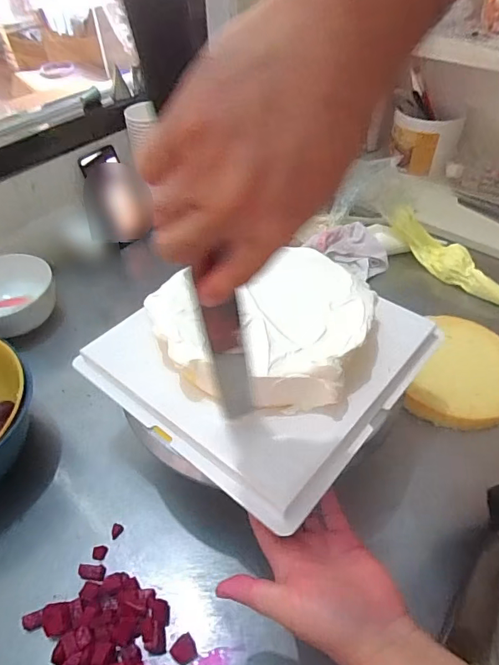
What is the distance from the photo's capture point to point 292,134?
18.7cm

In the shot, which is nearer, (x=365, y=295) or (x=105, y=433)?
(x=365, y=295)

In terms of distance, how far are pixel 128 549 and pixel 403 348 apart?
358mm

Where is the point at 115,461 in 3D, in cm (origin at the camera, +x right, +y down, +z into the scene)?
(-16.6, 16.1, 53.6)

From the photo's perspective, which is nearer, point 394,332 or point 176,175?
point 176,175

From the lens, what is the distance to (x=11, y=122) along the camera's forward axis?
0.73m

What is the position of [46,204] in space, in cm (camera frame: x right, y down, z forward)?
(-34.3, -21.5, 75.7)

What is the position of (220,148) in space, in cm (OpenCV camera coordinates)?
(-1.2, -7.5, 18.8)

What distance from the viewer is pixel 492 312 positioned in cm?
74.4

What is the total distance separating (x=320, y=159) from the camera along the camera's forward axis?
0.20m

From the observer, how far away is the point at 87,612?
0.39 meters

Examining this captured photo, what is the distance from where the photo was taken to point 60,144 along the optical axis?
736 millimetres

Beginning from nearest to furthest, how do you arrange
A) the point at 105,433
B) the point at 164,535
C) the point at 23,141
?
the point at 164,535 → the point at 105,433 → the point at 23,141

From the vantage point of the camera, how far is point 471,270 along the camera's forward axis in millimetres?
739

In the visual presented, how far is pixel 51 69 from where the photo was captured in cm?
121.5

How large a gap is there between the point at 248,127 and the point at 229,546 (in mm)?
415

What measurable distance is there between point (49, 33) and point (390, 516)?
1.56 meters

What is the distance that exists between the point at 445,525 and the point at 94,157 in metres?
0.78

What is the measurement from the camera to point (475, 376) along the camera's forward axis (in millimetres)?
596

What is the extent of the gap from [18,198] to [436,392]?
690mm

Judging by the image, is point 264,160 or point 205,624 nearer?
point 264,160

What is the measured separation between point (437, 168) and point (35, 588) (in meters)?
1.01

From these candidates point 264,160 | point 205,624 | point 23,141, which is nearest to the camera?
point 264,160
